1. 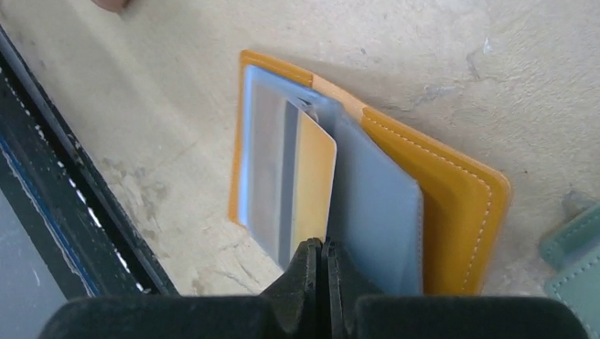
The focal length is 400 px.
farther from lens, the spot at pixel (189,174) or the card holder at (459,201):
The spot at pixel (189,174)
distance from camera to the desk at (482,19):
15cm
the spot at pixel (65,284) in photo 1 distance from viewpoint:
39cm
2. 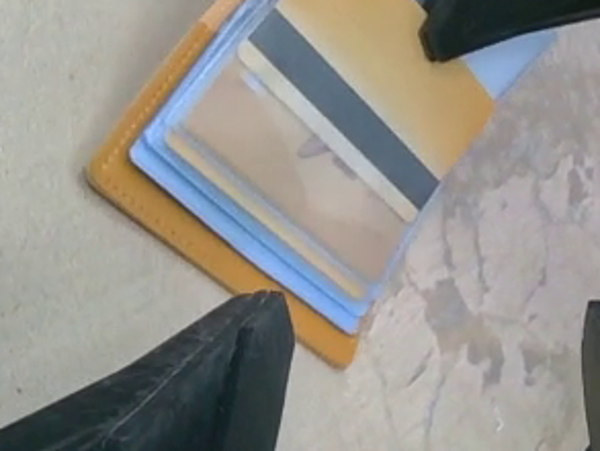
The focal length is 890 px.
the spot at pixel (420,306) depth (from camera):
32cm
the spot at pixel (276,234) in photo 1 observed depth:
19cm
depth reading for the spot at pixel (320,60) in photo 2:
27cm
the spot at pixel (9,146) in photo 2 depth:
24cm
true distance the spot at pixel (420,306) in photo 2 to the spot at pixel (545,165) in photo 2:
12cm
